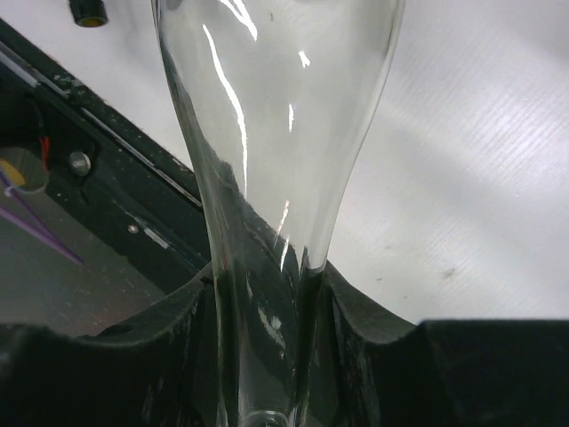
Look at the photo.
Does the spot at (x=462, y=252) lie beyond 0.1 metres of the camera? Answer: Yep.
